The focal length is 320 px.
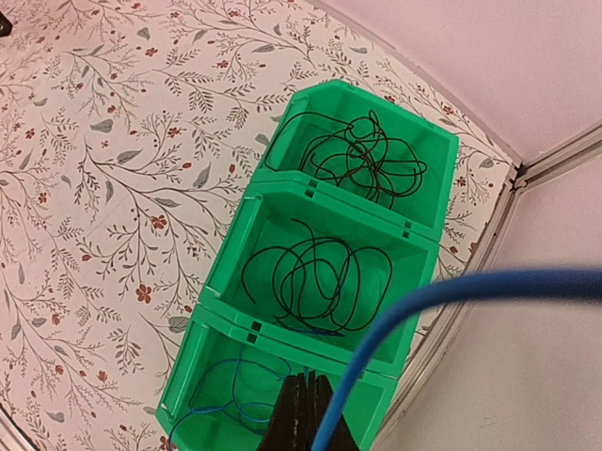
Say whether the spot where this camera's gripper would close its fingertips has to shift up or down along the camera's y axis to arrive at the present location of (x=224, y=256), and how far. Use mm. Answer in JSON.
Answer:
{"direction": "up", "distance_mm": 23}

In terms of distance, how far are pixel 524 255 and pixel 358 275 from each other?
228 millimetres

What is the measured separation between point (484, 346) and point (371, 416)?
16.9cm

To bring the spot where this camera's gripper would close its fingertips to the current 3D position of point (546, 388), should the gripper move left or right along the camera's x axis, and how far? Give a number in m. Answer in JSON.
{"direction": "right", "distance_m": 0.199}

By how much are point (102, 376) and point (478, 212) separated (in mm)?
479

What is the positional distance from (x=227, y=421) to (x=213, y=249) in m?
0.18

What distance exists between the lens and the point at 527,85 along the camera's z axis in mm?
331

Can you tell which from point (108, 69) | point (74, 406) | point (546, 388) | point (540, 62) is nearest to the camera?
point (546, 388)

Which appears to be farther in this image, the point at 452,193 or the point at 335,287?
the point at 452,193

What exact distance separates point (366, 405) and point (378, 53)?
0.44m

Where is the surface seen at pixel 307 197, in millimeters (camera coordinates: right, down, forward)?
(4, -21, 255)

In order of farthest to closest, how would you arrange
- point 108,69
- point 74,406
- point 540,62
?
point 108,69 → point 540,62 → point 74,406

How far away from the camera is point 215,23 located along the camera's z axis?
38.5 centimetres

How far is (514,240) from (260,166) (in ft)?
1.17

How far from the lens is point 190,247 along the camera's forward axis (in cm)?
31.0

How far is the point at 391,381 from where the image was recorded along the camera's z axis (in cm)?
22.8

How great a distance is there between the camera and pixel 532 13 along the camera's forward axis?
9.87 inches

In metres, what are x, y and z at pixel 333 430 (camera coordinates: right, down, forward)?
(0.007, 0.046, 0.061)

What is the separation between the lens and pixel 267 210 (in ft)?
1.02

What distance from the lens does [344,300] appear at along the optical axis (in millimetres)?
316

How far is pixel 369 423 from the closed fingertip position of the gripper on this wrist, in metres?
0.17

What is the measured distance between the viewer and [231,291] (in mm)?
285

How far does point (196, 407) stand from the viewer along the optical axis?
10.48 inches

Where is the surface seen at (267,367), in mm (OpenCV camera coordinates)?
(-34, 141, 291)

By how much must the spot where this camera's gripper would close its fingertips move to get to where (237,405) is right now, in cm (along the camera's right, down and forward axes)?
(-6.4, 12.5, 18.1)

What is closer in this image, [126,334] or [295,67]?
[126,334]
